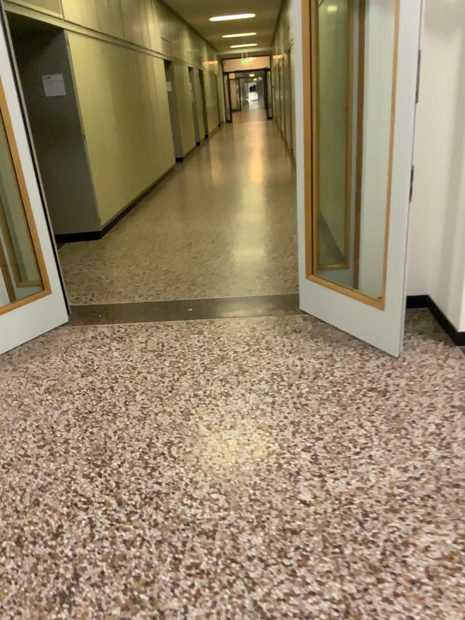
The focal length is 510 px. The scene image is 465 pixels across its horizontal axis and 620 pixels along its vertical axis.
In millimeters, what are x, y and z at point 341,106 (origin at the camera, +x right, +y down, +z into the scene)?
(704, -1259, 3275)

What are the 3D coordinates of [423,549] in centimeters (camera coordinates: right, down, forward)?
(65, 84, 174)

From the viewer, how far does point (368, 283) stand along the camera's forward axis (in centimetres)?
344

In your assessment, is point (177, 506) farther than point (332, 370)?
No

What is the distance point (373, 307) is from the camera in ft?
9.89

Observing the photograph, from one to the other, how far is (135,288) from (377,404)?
2.46 meters

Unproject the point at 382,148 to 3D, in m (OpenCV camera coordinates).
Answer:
(0.91, -0.94, 3.09)

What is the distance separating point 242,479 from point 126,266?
317cm

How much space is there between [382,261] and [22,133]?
244cm

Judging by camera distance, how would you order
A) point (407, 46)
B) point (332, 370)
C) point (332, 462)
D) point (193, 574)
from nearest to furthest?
point (193, 574)
point (332, 462)
point (407, 46)
point (332, 370)

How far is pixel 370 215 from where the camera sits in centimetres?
339

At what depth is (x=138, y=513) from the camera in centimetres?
200

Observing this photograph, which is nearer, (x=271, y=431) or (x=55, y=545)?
(x=55, y=545)

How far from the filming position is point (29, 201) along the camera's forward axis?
355 cm

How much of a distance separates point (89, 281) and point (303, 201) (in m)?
2.16

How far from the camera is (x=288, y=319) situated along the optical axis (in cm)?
359

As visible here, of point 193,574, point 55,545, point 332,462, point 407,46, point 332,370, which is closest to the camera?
point 193,574

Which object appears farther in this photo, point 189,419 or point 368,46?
point 368,46

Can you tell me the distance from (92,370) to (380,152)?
222 cm

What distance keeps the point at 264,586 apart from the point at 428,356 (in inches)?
69.4

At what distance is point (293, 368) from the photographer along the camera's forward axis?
9.68 ft

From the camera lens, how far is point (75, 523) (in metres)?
1.97

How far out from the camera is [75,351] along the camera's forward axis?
3.36 meters
